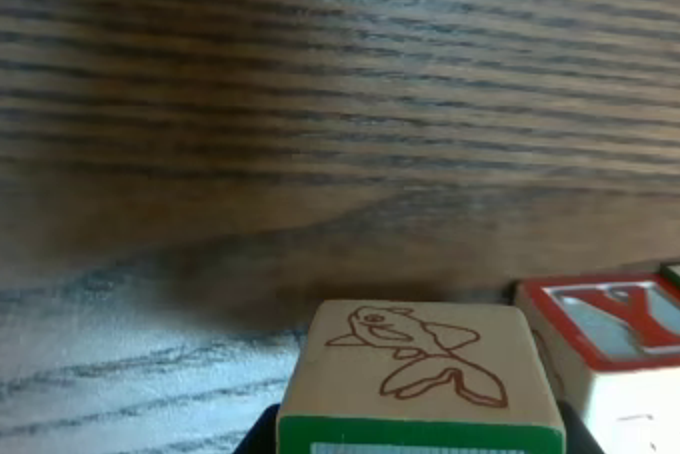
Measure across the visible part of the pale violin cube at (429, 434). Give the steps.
Physical size: about 3.2 cm
Edge pixels: (276, 433), (562, 436)
Apparent size = sqrt((562 - 276)^2 + (436 - 433)^2) = 286 px
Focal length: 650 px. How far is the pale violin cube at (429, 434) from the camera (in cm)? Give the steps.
Depth = focal length * physical size / apparent size = 650 * 3.2 / 286 = 7.3 cm
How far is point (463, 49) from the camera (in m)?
0.099
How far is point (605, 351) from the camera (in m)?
0.096
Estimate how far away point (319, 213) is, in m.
0.103
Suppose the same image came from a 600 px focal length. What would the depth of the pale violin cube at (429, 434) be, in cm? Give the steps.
Depth = focal length * physical size / apparent size = 600 * 3.2 / 286 = 6.7 cm
